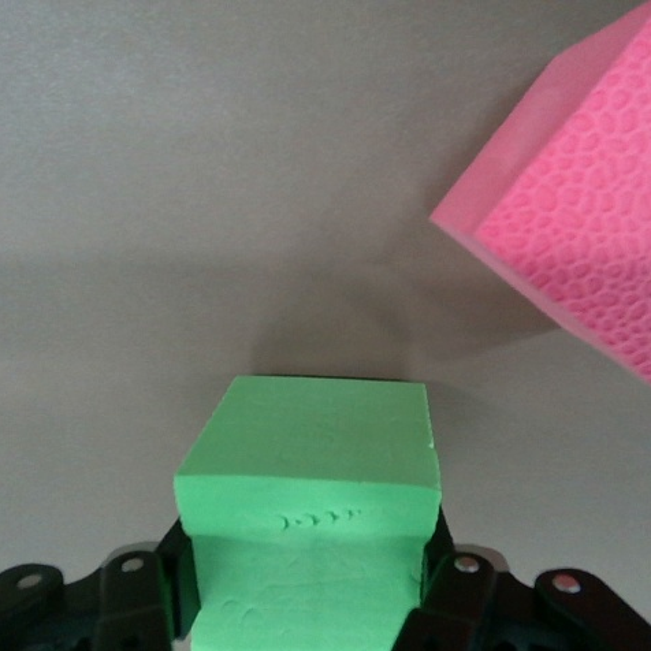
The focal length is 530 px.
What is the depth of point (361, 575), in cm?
12.7
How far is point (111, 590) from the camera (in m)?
0.104
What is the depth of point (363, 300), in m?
0.173
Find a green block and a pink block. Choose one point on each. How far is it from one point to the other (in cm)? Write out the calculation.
Green block: at (307, 484), depth ≈ 12.0 cm
Pink block: at (622, 198), depth ≈ 10.4 cm
Difference across the image ≈ 8.8 cm
Depth difference = 12.0 - 10.4 = 1.6 cm
Straight-line distance = √(difference across the image² + depth difference²) = √(8.8² + 1.6²) = 8.9 cm
